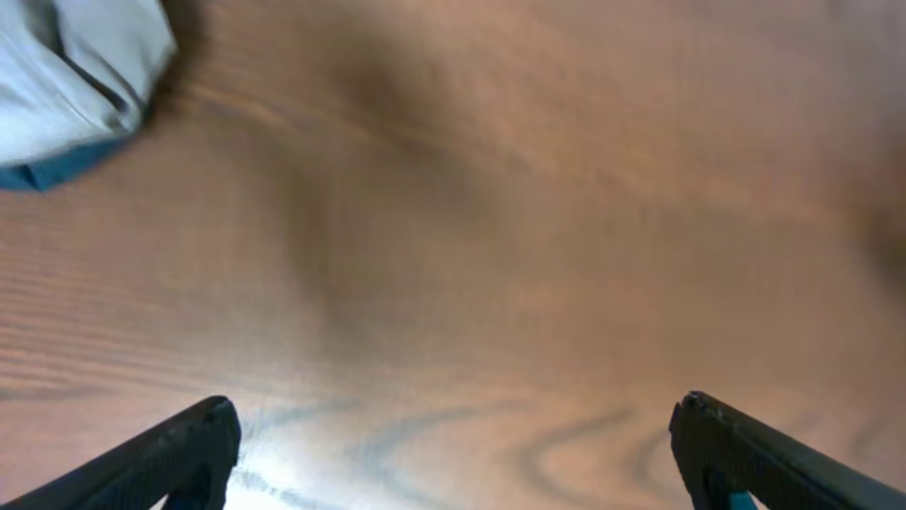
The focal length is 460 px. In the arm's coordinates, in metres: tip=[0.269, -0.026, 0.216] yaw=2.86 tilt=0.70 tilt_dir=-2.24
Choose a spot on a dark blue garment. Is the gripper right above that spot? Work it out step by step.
Dark blue garment: pixel (36, 176)
Going straight down, the gripper lands at: (349, 364)
Offset right in the image ≈ -0.171 m
Offset up in the image ≈ 0.098 m
Image right, in the arm's axes = (cos(yaw), sin(yaw)) = (cos(2.86), sin(2.86)) = (-0.961, 0.278)
Image up, in the arm's axes = (-sin(yaw), cos(yaw)) = (-0.278, -0.961)
Move = offset right × image right + offset up × image up = -0.171 × (-0.961, 0.278) + 0.098 × (-0.278, -0.961) = (0.137, -0.142) m
Target = tip + move = (0.269, -0.026) + (0.137, -0.142) = (0.406, -0.168) m
Length of the move = √(0.137² + (-0.142)²) = 0.197 m
Lined up (within 0.02 m)? 0.197 ≥ 0.02, so no
